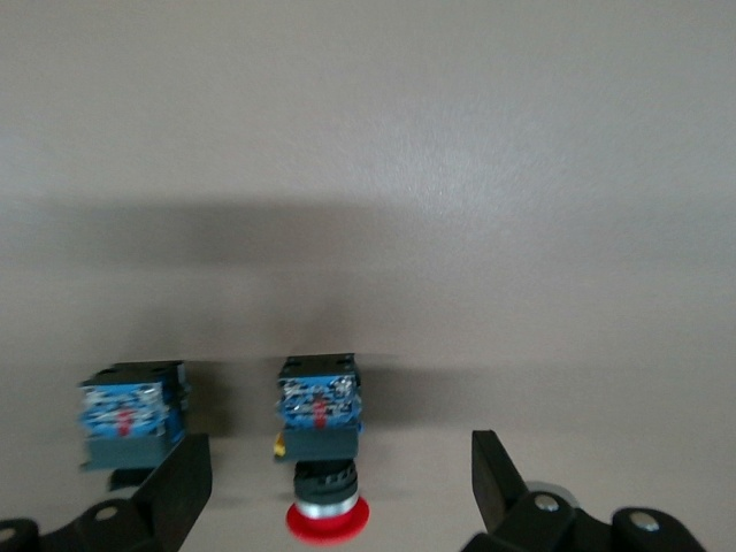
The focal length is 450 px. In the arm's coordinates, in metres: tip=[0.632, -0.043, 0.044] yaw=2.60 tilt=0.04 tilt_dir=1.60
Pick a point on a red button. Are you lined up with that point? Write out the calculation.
Red button: pixel (321, 460)
Going straight down, the gripper lands at: (343, 406)
Error right in the picture ~ -0.010 m
Error up in the picture ~ -0.026 m
Picture right, in the arm's axes = (cos(yaw), sin(yaw)) = (cos(2.60), sin(2.60)) = (-0.857, 0.516)
Picture up, in the arm's axes = (-sin(yaw), cos(yaw)) = (-0.516, -0.857)
Move = error right * picture right + error up * picture up = -0.010 * (-0.857, 0.516) + (-0.026) * (-0.516, -0.857) = (0.022, 0.017) m
Goal = tip + move = (0.632, -0.043) + (0.022, 0.017) = (0.654, -0.026) m
Distance to move = sqrt(0.022**2 + 0.017**2) = 0.028 m
Lined up (within 0.02 m)? 0.028 >= 0.02, so no
